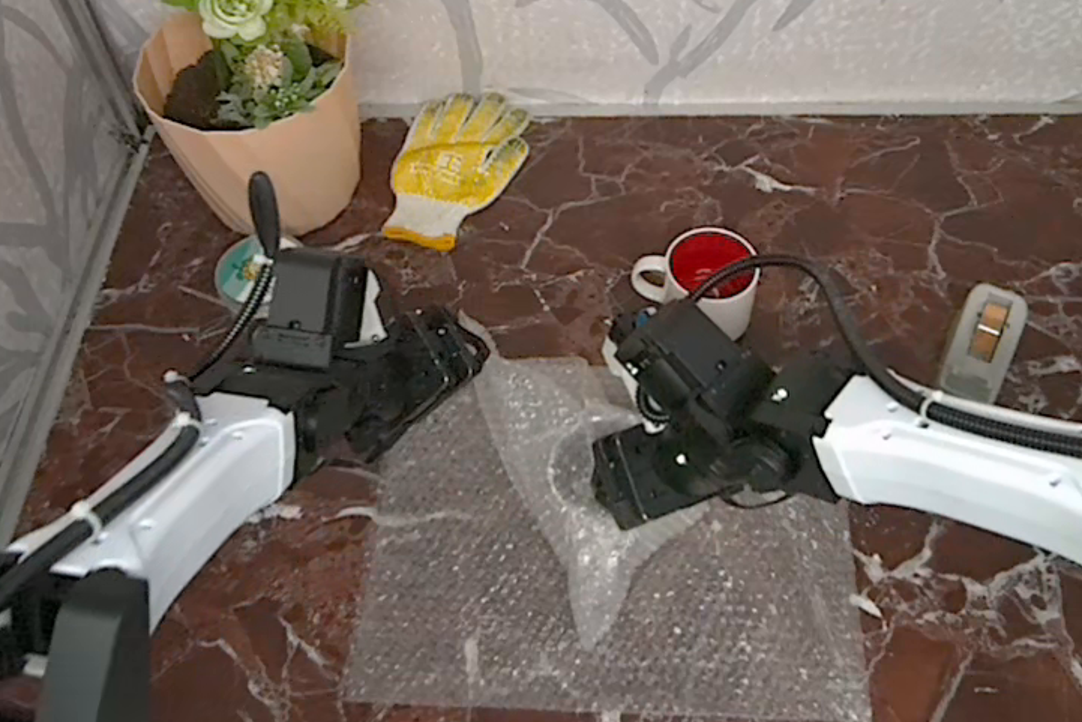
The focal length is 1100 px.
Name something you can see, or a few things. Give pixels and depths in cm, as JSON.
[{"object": "yellow white work glove", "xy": [458, 152], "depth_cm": 118.6}, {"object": "grey tape dispenser", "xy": [986, 330], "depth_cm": 99.5}]
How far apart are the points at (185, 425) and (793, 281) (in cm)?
65.4
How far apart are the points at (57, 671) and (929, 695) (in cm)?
64.4
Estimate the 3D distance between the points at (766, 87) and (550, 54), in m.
0.247
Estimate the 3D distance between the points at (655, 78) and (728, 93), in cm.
8.7
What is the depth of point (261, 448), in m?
0.599
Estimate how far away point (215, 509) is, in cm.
55.6
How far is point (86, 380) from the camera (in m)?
1.021
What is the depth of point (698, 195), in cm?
115.9
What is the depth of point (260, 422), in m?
0.618
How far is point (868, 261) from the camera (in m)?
1.108
